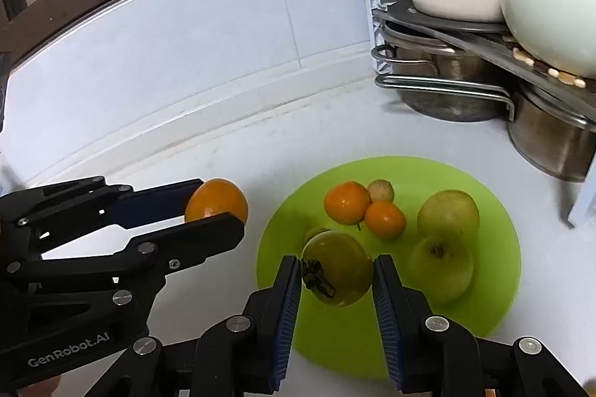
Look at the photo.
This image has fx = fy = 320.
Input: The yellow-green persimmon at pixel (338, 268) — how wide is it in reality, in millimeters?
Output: Just about 29 millimeters.
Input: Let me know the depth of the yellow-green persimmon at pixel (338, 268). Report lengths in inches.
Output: It's about 4.2 inches away.
